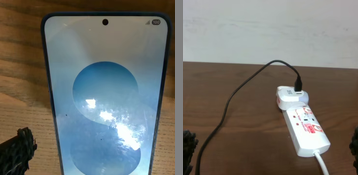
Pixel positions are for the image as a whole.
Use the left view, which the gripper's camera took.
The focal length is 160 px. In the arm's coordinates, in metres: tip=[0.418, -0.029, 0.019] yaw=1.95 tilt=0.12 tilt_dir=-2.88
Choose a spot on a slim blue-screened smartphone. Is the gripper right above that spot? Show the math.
Slim blue-screened smartphone: at (105, 98)
Spot straight below the gripper: (106, 125)
Offset right in the image ≈ -0.001 m
Offset up in the image ≈ 0.022 m
Image right, in the arm's axes = (cos(yaw), sin(yaw)) = (cos(1.95), sin(1.95)) = (-0.370, 0.929)
Image up, in the arm's axes = (-sin(yaw), cos(yaw)) = (-0.929, -0.370)
Move = offset right × image right + offset up × image up = -0.001 × (-0.370, 0.929) + 0.022 × (-0.929, -0.370) = (-0.020, -0.009) m
New position = tip + move = (0.418, -0.029) + (-0.020, -0.009) = (0.398, -0.038) m
Distance to move = √((-0.020)² + (-0.009)²) = 0.022 m
Lined up (within 0.02 m)? 0.022 ≥ 0.02, so no
